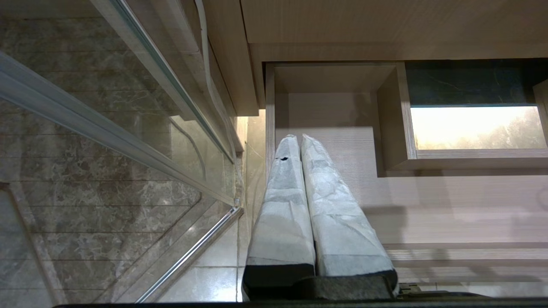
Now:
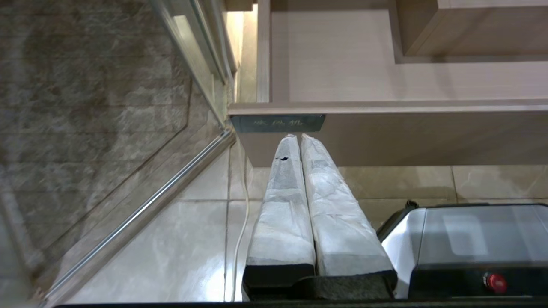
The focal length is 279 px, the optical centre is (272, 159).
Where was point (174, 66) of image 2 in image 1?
[190, 143]
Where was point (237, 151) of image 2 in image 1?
[245, 222]
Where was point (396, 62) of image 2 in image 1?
[378, 176]
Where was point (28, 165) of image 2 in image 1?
[64, 235]
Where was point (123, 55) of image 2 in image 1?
[143, 131]
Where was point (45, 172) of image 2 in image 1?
[78, 242]
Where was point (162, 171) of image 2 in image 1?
[181, 243]
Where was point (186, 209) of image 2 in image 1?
[201, 274]
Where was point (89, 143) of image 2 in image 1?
[116, 216]
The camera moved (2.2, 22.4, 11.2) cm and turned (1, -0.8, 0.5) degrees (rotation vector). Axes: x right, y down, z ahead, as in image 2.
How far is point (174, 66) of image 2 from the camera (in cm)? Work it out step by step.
Same point in image 1: (190, 143)
Lens distortion: small
With the camera's turn undone = (190, 143) rotated by (-1, 0.8, -0.5) degrees = (194, 149)
Shift in y = 149 − 66 = 83 px
Pixels from centre = 149 − 159 = -10 px
Depth = (focal length × move down − pixels from centre × move ahead) ÷ shift = (279 × 22.4 − (-10) × 11.2) ÷ 83 = (6249.6 − (-112)) ÷ 83 = 6361.6 ÷ 83 = 76.6 cm
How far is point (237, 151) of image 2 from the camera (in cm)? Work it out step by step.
Same point in image 1: (245, 222)
Lens distortion: small
With the camera's turn undone = (245, 222) rotated by (-1, 0.8, -0.5) degrees = (249, 227)
Shift in y = 227 − 151 = 76 px
Pixels from centre = 227 − 159 = 68 px
Depth = (focal length × move down − pixels from centre × move ahead) ÷ shift = (279 × 22.4 − 68 × 11.2) ÷ 76 = (6249.6 − 761.6) ÷ 76 = 5488 ÷ 76 = 72.2 cm
